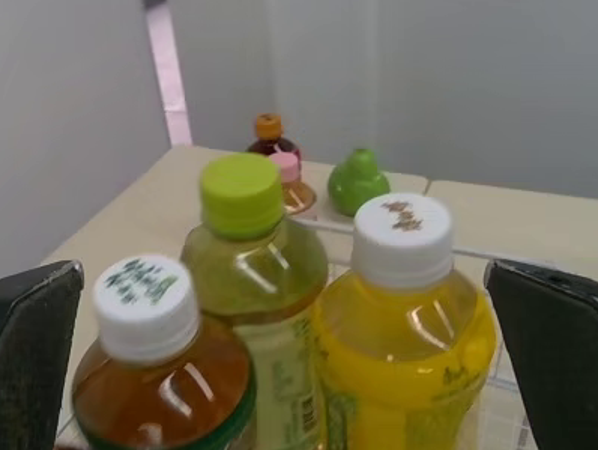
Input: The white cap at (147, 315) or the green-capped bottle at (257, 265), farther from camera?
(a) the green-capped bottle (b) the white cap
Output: a
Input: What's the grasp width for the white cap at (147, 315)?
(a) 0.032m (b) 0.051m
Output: a
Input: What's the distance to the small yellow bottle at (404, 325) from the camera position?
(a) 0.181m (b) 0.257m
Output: a
